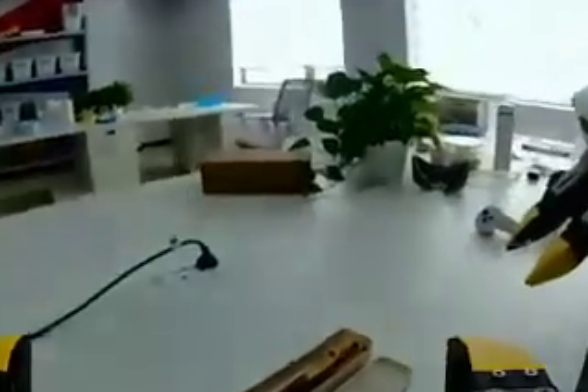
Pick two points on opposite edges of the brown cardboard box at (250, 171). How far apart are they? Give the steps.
Actual span ≈ 29.4 cm
Edges: (202, 171), (311, 171)
Span in the image = 311 - 202 = 109 px
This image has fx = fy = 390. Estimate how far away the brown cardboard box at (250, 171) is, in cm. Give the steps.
Depth = focal length * actual span / span in the image = 390 * 29.4 / 109 = 105.2 cm
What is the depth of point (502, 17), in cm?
205.9
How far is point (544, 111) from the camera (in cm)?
185.3
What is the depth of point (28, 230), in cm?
85.4
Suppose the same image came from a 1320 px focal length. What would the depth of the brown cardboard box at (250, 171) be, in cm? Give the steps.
Depth = focal length * actual span / span in the image = 1320 * 29.4 / 109 = 356.0 cm
